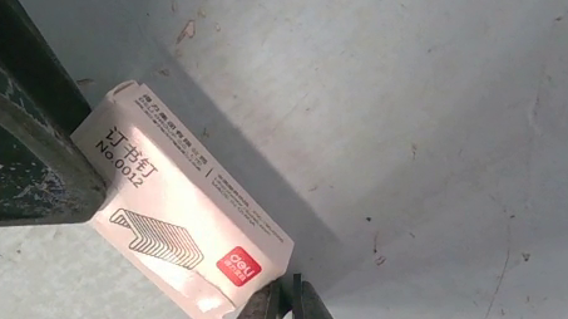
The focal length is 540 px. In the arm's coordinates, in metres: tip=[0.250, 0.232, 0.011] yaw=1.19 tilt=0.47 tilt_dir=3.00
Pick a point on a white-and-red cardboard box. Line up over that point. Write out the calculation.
White-and-red cardboard box: at (183, 221)
Where the gripper would land: (284, 286)
Offset right in the image ≈ -0.021 m
Offset up in the image ≈ 0.027 m
Image right, in the arm's axes = (cos(yaw), sin(yaw)) = (cos(1.19), sin(1.19)) = (0.372, 0.928)
Image up, in the arm's axes = (-sin(yaw), cos(yaw)) = (-0.928, 0.372)
Move = offset right × image right + offset up × image up = -0.021 × (0.372, 0.928) + 0.027 × (-0.928, 0.372) = (-0.033, -0.009) m
New position = tip + move = (0.250, 0.232) + (-0.033, -0.009) = (0.217, 0.223) m
Length of the move = √((-0.033)² + (-0.009)²) = 0.034 m
Lined up already (within 0.02 m)? 0.034 ≥ 0.02, so no
